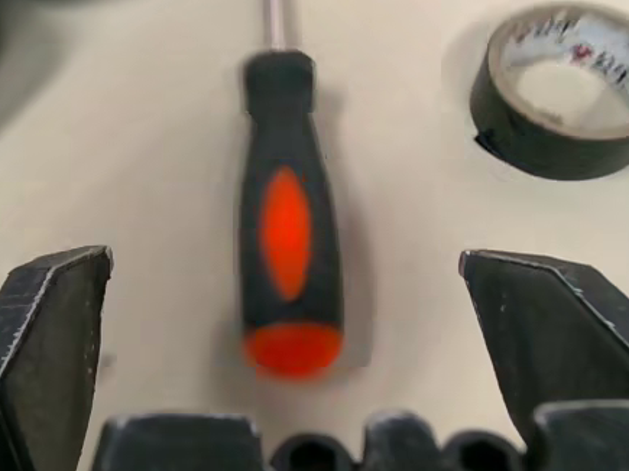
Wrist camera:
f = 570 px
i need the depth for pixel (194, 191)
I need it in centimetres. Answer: 16.6 centimetres.
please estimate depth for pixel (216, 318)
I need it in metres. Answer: 0.147 metres.
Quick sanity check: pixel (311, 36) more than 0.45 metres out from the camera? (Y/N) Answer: N.
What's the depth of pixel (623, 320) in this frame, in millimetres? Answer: 73 millimetres.
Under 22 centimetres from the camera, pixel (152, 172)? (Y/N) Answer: Y.
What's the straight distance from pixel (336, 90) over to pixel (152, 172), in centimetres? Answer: 6.4 centimetres.
